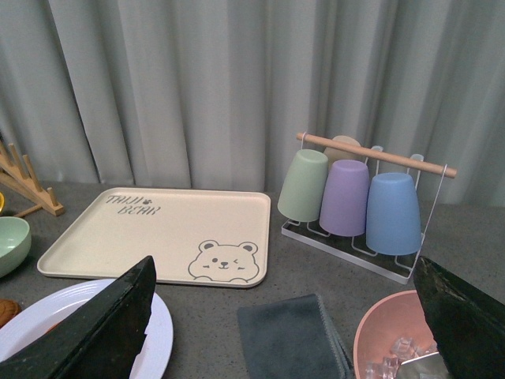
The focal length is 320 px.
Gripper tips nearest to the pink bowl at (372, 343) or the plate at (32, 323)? The pink bowl
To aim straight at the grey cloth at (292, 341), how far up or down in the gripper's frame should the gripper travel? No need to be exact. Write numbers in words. Down by twenty-nine centimetres
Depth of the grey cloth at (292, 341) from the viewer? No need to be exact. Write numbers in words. Thirty-nine centimetres
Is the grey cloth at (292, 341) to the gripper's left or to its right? Right
